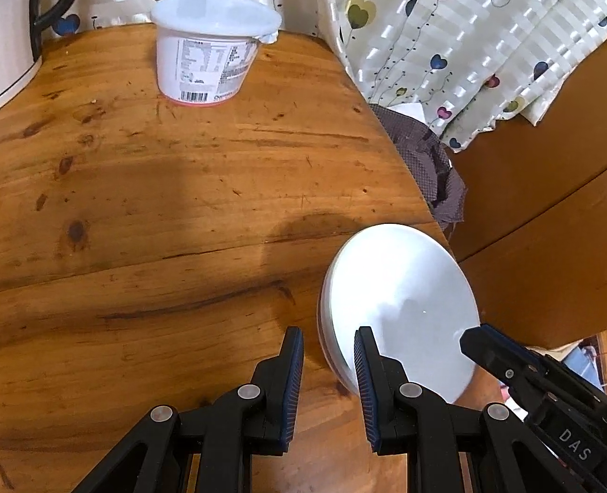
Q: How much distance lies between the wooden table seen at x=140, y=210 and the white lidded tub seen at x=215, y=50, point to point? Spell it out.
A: thirteen centimetres
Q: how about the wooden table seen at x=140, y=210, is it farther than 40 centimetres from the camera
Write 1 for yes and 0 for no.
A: 0
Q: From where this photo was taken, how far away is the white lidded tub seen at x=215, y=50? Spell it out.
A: eighteen centimetres
